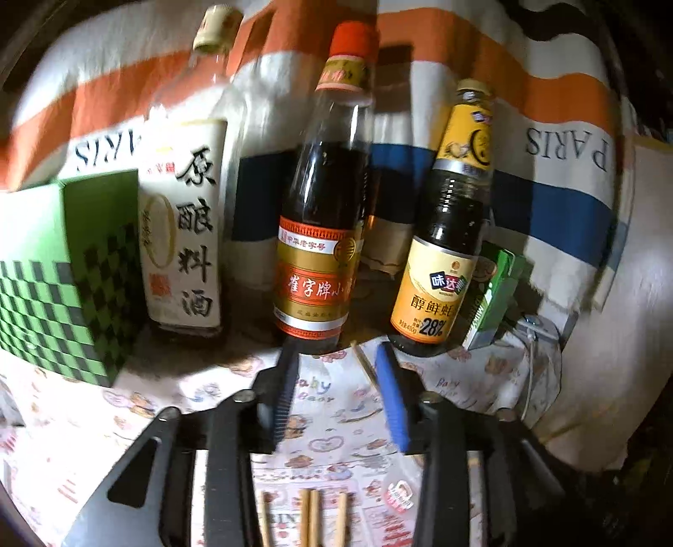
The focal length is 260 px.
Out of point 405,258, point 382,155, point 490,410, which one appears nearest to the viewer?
point 382,155

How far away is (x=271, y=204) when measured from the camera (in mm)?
175

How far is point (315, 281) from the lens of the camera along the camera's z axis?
174 millimetres

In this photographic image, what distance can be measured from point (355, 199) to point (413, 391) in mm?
125

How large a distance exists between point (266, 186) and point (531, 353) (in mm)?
347

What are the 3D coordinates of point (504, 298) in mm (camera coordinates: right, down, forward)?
(172, 17, 220)

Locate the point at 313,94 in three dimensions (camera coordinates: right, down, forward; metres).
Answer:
(-0.015, -0.131, 0.147)

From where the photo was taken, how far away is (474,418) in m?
0.067

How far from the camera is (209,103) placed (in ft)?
0.465

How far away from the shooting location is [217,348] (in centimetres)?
17.8

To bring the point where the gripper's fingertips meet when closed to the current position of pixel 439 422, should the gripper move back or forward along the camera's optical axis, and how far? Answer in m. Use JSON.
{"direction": "back", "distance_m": 0.068}

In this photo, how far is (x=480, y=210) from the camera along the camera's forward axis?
17.3 cm

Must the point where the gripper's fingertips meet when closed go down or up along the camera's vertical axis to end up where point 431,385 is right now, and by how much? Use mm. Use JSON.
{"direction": "down", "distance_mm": 59}

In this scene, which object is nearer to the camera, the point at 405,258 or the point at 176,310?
the point at 176,310

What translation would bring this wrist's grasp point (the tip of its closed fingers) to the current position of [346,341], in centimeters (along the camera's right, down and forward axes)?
(1.1, 1.8, 9.2)

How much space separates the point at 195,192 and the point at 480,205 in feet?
0.657

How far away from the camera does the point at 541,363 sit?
267 millimetres

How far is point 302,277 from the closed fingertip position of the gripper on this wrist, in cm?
6.2

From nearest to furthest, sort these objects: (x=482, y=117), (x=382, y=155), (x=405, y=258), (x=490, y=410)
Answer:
(x=482, y=117) < (x=382, y=155) < (x=405, y=258) < (x=490, y=410)

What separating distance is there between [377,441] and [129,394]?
0.243 meters

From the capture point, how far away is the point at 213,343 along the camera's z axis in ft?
0.591

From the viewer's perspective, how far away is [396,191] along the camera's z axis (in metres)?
0.198

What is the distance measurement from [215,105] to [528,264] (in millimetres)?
347

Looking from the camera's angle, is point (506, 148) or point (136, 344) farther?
point (506, 148)

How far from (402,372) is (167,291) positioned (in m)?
0.156

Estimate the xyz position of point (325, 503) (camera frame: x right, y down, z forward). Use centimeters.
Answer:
(-0.9, 22.6, 19.1)
